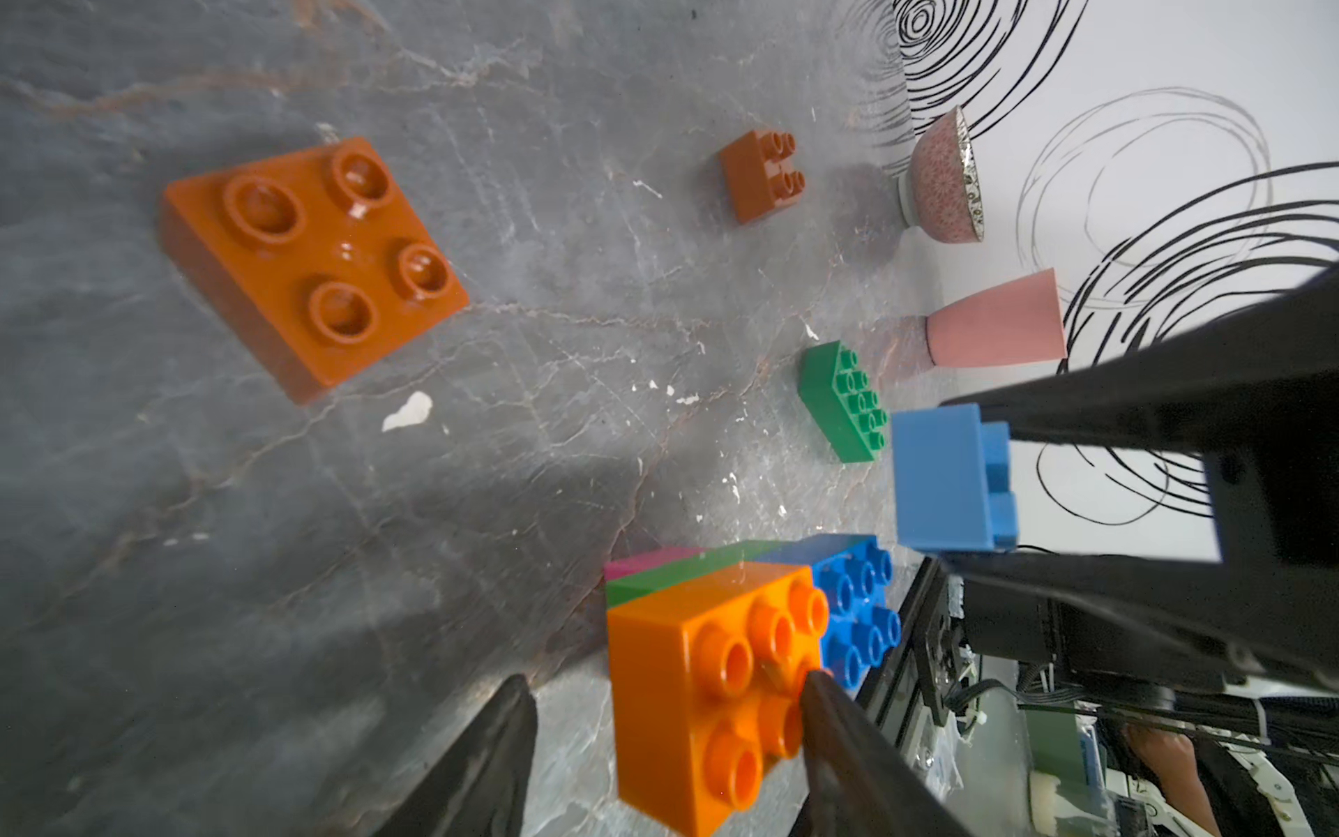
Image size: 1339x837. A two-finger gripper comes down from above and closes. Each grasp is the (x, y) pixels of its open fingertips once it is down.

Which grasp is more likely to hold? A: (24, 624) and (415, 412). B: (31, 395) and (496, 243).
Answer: B

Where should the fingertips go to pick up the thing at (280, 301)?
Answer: [[152, 359], [441, 232]]

